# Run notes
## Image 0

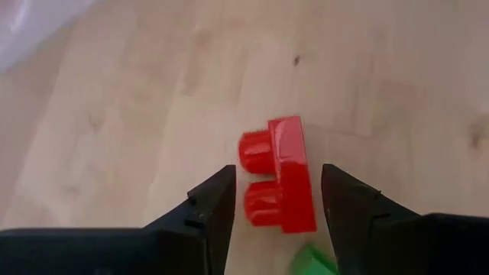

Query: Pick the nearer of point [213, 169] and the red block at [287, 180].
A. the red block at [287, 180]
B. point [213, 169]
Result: A
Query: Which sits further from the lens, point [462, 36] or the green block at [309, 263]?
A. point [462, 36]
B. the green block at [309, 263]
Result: A
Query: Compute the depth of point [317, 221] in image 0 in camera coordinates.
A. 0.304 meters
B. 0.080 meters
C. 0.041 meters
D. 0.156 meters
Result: D
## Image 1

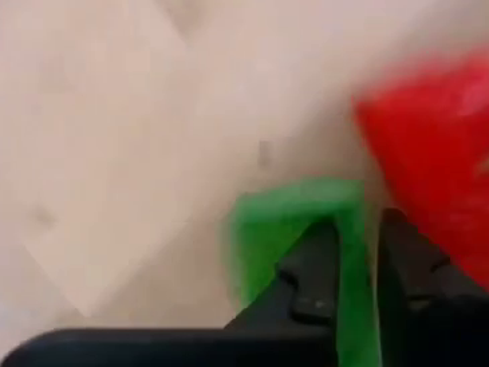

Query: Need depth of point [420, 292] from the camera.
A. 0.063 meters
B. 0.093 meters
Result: A
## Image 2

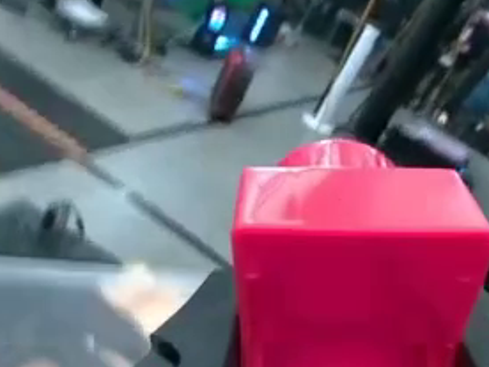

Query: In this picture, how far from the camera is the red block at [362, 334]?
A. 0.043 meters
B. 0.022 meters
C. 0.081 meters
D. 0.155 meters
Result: C
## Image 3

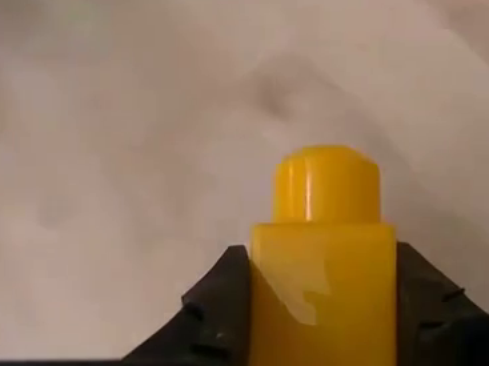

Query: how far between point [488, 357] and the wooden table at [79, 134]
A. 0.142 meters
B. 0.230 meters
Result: B
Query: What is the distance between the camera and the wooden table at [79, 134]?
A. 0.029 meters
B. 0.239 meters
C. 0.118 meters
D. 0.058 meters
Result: B
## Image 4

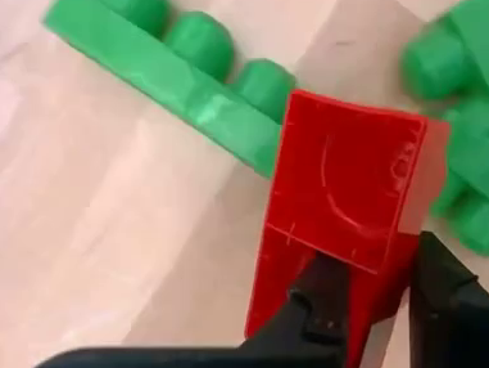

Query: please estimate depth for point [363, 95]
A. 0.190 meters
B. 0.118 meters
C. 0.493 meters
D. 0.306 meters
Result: A
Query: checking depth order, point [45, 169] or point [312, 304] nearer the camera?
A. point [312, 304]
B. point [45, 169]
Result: A
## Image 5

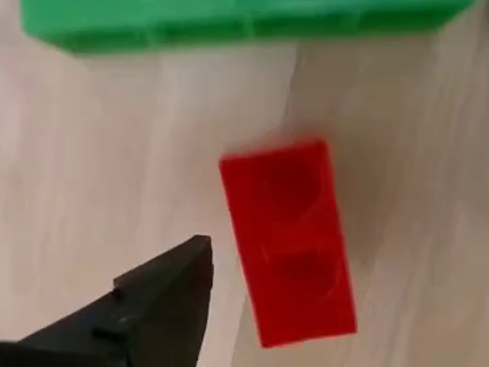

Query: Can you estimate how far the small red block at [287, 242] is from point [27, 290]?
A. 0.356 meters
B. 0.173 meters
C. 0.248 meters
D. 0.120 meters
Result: D
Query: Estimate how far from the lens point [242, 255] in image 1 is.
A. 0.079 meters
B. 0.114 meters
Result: B
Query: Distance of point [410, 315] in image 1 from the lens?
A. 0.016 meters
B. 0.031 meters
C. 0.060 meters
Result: C
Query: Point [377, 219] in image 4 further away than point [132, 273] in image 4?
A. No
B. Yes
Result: A
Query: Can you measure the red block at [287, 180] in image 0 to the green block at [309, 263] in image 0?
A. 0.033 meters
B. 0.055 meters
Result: B
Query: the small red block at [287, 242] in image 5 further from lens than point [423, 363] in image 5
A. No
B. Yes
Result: A
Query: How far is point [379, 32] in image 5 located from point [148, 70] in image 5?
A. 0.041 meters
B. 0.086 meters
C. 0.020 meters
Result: B
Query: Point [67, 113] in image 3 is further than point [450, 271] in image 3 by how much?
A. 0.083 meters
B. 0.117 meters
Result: A
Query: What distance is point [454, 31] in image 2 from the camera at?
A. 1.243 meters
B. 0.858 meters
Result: B
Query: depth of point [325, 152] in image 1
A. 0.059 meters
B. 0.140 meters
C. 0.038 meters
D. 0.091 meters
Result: B
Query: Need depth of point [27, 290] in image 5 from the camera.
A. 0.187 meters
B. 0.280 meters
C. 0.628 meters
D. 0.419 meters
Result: A
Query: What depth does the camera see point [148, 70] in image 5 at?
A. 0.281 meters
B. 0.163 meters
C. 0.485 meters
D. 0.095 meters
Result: B
